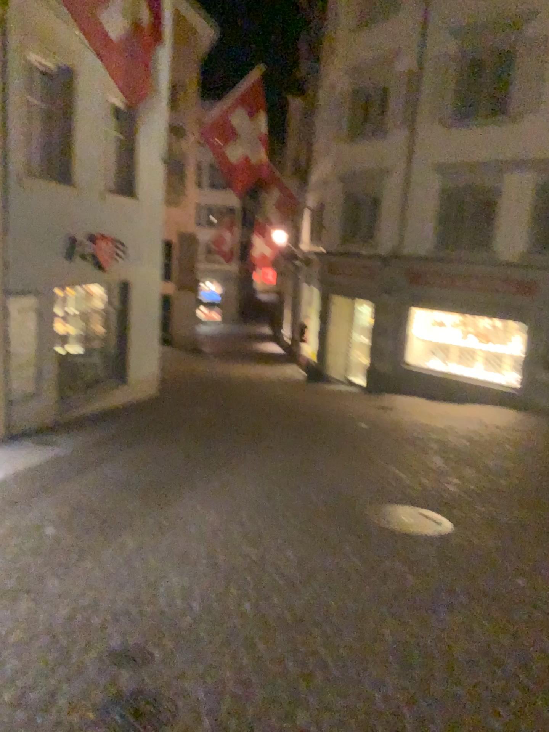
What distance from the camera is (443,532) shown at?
15.9ft

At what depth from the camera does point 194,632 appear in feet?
10.2

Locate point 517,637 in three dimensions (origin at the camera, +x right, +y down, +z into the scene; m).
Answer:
(1.31, 1.50, 3.28)

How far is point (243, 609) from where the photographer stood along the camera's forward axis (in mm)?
3410

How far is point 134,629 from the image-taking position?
3.12 metres

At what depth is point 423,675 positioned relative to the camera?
2.85m

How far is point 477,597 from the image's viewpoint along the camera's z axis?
3.77 meters

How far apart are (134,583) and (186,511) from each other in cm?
129

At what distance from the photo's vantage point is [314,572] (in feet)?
13.1

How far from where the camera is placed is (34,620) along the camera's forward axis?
123 inches

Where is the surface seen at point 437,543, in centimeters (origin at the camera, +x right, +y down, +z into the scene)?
(124, 140, 462)

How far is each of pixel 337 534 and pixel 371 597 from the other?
39.2 inches

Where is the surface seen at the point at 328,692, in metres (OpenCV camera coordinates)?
(0.24, 1.45, 2.66)

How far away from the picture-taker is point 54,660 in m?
2.78
